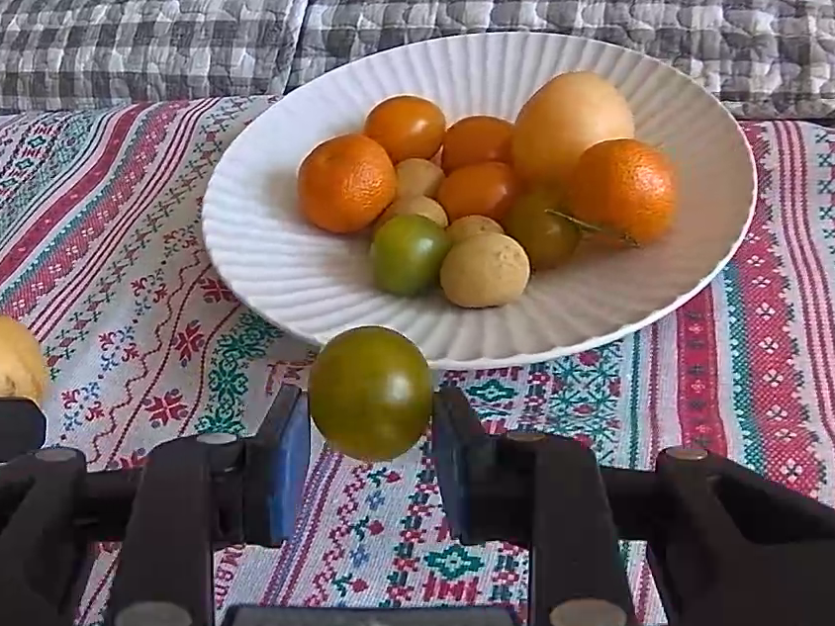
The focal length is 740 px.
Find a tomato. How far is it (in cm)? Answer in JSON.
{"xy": [372, 373], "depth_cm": 13.6}
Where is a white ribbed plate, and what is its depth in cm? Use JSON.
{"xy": [306, 279], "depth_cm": 25.8}
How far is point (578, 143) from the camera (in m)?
0.258
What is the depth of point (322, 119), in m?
0.334
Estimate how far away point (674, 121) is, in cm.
28.2
